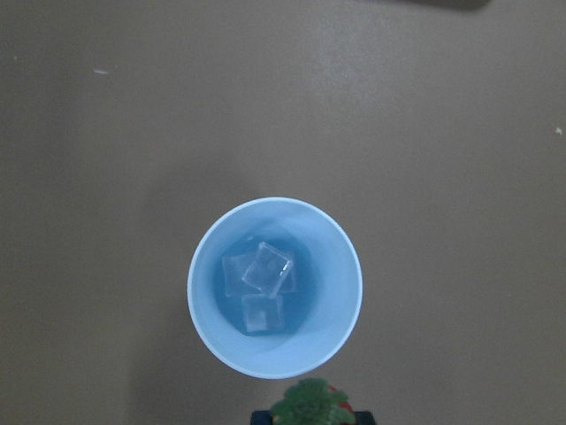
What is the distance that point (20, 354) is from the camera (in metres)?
0.229

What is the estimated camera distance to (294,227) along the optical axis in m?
0.217

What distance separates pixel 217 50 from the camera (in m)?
0.280

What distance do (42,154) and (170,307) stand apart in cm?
12.1

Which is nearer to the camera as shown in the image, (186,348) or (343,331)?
(343,331)

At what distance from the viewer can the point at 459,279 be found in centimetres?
28.0

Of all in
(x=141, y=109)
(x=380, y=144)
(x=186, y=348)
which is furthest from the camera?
(x=380, y=144)

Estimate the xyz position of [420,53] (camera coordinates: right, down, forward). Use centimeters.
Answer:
(10.2, -12.0, 30.6)

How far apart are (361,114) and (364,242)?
0.295 feet

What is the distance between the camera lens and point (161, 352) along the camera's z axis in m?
0.241

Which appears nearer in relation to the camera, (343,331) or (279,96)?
(343,331)

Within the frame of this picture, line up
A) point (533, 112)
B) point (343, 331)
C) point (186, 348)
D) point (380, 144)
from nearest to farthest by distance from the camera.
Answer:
1. point (343, 331)
2. point (186, 348)
3. point (380, 144)
4. point (533, 112)

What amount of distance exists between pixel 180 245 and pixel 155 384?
0.081 m

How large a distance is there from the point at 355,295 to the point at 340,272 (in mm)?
18

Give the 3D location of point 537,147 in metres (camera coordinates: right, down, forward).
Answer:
(0.191, -0.051, 0.309)

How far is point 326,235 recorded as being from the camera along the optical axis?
0.199m

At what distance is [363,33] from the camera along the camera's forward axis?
30.0 cm

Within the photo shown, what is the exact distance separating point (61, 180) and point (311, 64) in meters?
0.181

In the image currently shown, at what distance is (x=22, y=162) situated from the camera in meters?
0.247

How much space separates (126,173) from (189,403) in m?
0.143

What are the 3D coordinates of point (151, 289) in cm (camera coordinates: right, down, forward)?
(-7.9, 4.5, 24.6)

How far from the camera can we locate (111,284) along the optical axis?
0.243 metres
